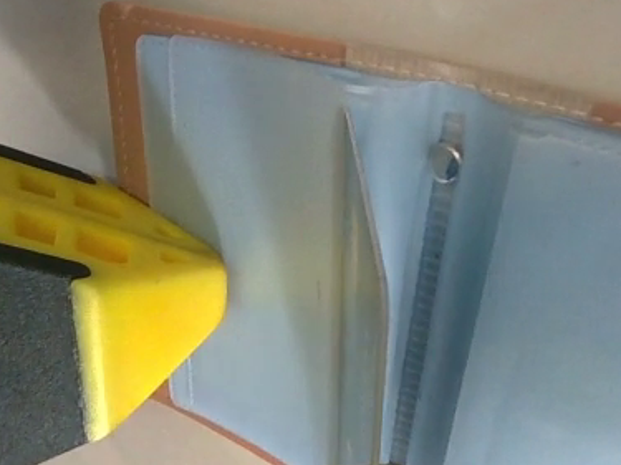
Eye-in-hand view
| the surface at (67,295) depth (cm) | 11.2 |
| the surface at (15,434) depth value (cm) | 12.0 |
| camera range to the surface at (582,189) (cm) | 9.6 |
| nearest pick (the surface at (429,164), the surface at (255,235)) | surface at (429,164) |
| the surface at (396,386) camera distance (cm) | 12.9 |
